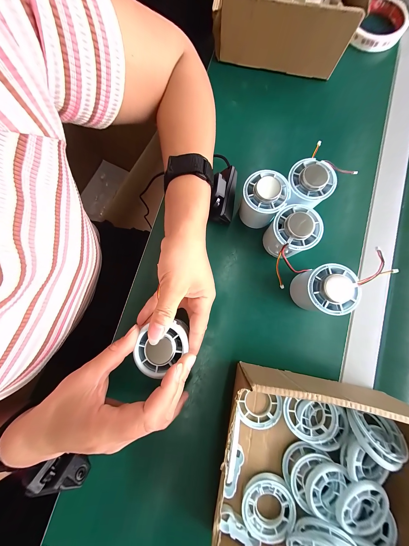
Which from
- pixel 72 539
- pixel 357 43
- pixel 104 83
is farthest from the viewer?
pixel 357 43

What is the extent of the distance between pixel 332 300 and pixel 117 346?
225mm

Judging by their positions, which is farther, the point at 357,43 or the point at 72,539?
the point at 357,43

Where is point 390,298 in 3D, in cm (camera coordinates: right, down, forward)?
(24.6, 3.4, 23.2)

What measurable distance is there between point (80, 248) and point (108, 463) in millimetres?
339

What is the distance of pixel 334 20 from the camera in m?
0.225

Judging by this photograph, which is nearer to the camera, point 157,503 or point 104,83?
point 104,83

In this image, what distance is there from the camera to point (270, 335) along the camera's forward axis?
23.5 cm

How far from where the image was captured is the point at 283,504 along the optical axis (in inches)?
7.62

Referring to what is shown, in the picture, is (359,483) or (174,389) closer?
(174,389)

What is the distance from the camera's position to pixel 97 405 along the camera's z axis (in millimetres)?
148

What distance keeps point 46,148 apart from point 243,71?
341mm

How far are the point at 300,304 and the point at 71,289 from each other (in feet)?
0.943

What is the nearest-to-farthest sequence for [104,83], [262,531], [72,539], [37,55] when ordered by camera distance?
[37,55] < [104,83] < [262,531] < [72,539]

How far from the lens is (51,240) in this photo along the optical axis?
0.171 m

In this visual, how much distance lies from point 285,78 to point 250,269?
1.079ft

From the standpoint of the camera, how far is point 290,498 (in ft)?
0.636

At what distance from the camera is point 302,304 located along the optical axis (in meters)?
0.232

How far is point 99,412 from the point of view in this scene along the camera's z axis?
0.471ft

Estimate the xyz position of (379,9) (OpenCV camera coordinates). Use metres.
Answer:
(0.301, -0.452, 0.301)

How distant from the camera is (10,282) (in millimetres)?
138

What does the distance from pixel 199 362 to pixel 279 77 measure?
0.470 metres

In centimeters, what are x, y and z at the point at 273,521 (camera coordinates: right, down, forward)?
(7.7, 27.6, 19.5)
